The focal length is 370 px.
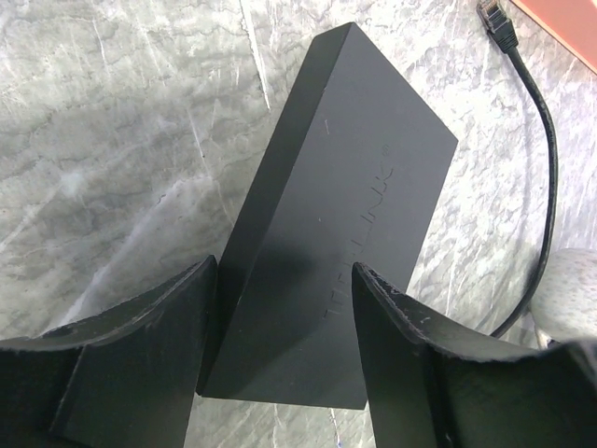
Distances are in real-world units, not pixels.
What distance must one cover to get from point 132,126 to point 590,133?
507 millimetres

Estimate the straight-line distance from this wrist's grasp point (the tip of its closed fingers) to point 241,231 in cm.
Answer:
2.3

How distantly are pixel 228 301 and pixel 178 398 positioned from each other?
0.133 ft

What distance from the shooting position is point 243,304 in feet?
0.447

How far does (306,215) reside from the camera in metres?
0.148

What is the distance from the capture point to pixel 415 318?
0.287 ft

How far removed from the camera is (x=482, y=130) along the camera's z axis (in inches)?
10.74

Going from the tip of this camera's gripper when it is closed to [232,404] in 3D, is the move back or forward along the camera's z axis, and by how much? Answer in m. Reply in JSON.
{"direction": "forward", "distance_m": 0.022}

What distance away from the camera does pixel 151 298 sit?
101mm

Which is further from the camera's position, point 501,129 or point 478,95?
point 501,129

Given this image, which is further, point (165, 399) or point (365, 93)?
point (365, 93)

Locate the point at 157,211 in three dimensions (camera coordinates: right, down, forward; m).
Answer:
(-0.053, -0.006, 0.137)

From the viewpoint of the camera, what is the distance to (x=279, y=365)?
0.151 meters

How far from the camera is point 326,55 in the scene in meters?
0.154

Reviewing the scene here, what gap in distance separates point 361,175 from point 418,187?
44mm

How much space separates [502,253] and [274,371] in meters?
0.262

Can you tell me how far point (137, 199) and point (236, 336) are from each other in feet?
0.204

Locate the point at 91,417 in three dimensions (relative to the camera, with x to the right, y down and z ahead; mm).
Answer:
(-37, 34, 65)

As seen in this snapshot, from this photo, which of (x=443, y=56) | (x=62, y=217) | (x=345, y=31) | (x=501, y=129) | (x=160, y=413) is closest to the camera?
(x=160, y=413)

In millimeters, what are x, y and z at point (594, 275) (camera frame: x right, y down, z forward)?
(266, 44, 322)

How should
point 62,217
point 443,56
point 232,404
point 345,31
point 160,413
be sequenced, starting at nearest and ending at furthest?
point 160,413
point 62,217
point 345,31
point 232,404
point 443,56

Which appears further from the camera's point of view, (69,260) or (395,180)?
(395,180)

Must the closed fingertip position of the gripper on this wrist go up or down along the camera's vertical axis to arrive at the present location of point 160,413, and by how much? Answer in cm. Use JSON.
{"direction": "down", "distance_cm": 3.0}

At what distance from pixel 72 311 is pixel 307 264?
0.087 meters

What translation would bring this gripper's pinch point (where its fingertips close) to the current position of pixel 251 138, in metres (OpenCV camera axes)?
(-0.014, -0.055, 0.008)

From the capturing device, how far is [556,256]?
35.7 cm

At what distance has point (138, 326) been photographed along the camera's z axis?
8.2cm
